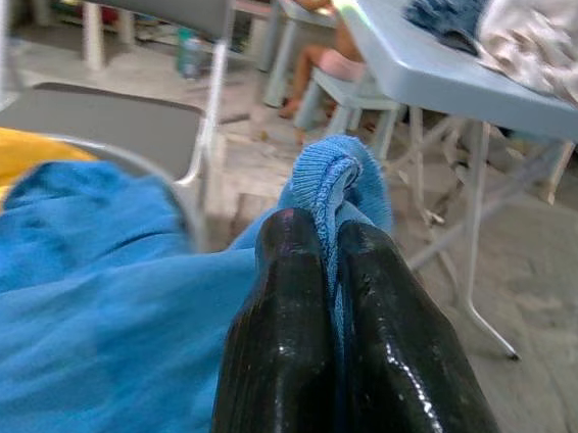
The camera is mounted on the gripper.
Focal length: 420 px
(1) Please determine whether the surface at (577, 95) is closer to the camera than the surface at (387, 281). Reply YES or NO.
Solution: NO.
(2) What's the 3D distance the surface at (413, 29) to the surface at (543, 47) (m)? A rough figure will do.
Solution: 0.19 m.
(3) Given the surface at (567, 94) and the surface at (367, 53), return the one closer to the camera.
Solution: The surface at (567, 94).
